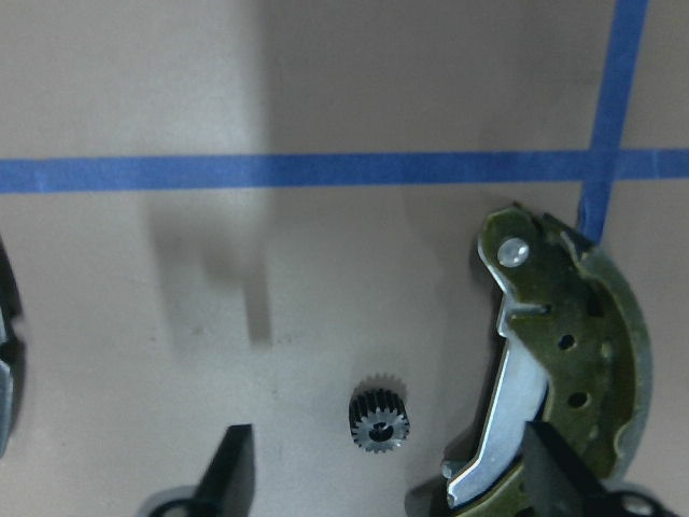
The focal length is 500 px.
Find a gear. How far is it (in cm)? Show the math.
Location: (379, 422)
Endpoints: (374, 390), (384, 451)
Size in the image = √((384 − 374)² + (451 − 390)²) = 62 px
Actual size ≈ 2.3 cm
Depth = focal length × actual size / size in the image = 500 × 2.3 / 62 = 18.5 cm
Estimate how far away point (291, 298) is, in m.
0.17
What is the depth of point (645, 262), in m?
0.18
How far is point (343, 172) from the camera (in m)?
0.15
